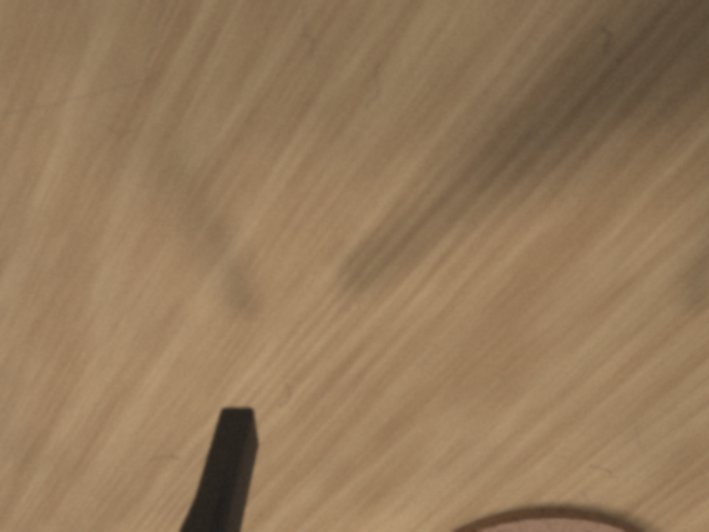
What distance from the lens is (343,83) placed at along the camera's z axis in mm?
138

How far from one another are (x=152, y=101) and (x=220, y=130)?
1.5 cm

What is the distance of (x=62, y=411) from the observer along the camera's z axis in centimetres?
18.9

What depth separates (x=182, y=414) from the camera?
188mm

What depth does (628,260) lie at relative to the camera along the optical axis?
0.516 feet

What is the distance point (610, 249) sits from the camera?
0.512 feet

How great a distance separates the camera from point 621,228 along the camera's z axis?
0.502 feet

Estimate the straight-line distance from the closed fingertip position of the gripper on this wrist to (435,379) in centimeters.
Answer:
3.4

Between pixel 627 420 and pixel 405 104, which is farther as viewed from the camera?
pixel 627 420

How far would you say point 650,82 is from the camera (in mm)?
136

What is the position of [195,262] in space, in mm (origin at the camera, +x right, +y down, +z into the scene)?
(-38, -1, 162)

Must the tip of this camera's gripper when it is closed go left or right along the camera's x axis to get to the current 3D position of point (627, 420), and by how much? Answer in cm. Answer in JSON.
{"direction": "right", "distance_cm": 4.6}

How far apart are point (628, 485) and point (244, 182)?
0.467ft

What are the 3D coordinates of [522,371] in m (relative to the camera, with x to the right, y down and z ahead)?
(0.044, 0.028, 0.176)

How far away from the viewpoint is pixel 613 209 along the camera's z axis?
151 mm

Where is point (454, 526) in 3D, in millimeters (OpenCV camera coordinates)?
(31, 81, 209)

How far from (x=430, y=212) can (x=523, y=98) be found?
0.032 m

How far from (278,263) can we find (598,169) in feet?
0.250

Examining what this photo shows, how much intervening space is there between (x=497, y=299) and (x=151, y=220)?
85 millimetres

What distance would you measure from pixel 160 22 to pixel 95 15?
1.3 centimetres

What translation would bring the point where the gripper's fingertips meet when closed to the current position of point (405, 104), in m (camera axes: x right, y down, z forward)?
(-0.018, -0.068, -0.006)

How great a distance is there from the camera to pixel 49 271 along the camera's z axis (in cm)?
16.5

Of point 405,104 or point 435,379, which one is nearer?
point 405,104
